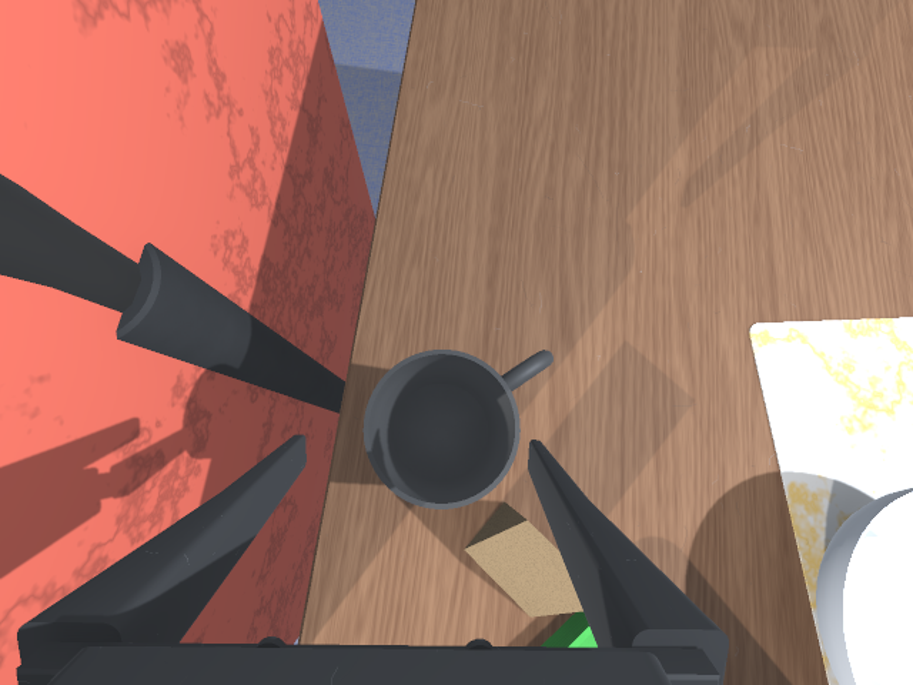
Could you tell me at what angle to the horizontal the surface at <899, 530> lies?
37 degrees.
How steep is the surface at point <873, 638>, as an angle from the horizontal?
0 degrees.
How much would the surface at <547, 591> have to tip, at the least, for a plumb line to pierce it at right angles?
61 degrees.
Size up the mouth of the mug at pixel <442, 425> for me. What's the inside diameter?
71 mm.
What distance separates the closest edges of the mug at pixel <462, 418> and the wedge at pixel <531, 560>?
24 mm.
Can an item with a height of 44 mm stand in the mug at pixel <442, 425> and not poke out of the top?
Yes.
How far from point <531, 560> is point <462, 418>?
95 mm.
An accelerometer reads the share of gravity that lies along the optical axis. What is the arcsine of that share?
76 degrees.
